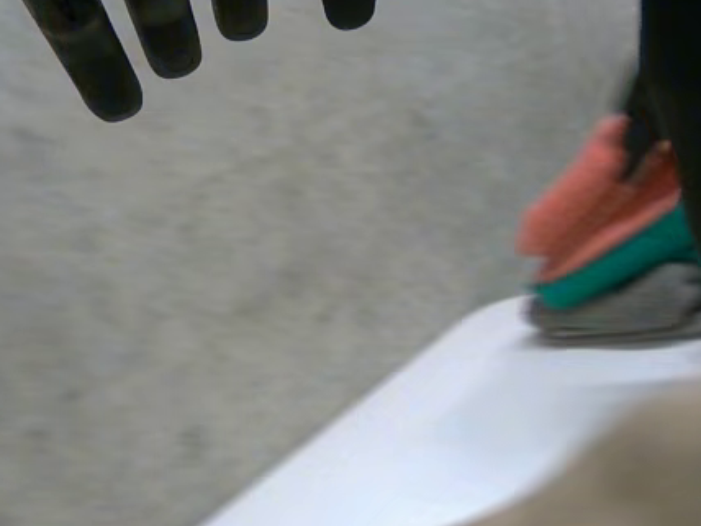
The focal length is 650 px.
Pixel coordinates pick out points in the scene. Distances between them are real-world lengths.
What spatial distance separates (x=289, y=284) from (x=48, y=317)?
0.253 m

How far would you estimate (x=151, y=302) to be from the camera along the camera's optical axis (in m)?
0.632

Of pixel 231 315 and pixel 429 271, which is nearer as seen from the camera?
pixel 231 315

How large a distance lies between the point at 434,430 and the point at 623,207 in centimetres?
23.8

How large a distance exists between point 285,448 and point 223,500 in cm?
8.4

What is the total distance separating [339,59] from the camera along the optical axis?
0.846 meters

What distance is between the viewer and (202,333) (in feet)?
2.153

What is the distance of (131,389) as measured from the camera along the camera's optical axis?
604mm

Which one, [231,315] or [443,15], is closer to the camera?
[231,315]

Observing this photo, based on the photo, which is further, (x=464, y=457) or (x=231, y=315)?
(x=231, y=315)

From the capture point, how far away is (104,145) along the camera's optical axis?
25.07 inches

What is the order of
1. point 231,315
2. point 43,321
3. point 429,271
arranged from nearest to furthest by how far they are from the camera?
point 43,321, point 231,315, point 429,271

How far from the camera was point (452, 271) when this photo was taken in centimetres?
88.4

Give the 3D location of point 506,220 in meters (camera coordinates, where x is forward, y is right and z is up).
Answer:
(0.977, 0.238, 0.065)

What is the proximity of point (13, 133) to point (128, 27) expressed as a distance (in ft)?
0.570

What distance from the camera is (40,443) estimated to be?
0.551 metres

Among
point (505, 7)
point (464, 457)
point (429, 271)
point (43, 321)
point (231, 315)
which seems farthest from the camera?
point (505, 7)

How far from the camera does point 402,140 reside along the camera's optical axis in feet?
2.890

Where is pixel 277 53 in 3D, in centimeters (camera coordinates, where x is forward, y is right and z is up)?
(78.8, -9.0, 25.9)

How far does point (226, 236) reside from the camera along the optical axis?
695 millimetres

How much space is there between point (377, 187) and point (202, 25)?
28.9cm

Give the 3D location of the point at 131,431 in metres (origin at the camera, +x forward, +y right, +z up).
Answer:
(0.596, -0.201, -0.155)

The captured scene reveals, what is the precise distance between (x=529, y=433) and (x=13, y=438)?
41.7cm
